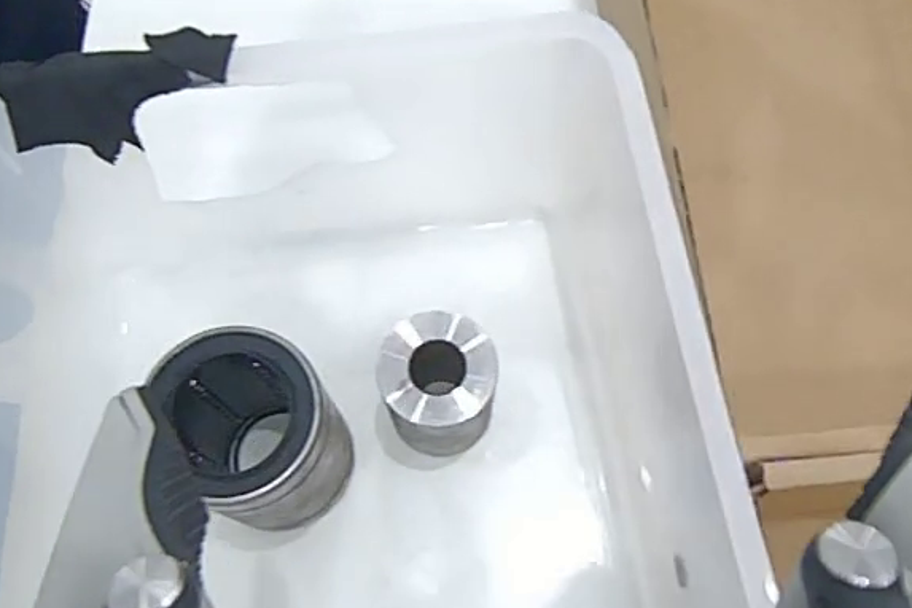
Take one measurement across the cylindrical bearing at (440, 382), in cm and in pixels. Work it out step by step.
Real size ≈ 3.7 cm
Edge pixels: (378, 382), (497, 382)
Apparent size = 497 − 378 = 119 px
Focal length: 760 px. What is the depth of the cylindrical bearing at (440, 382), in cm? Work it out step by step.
Depth = focal length × real size / apparent size = 760 × 3.7 / 119 = 23.6 cm
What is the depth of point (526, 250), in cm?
30.5
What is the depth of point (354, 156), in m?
0.257
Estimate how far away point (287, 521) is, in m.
0.248
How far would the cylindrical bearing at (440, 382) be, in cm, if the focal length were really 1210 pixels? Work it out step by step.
Depth = focal length × real size / apparent size = 1210 × 3.7 / 119 = 37.6 cm
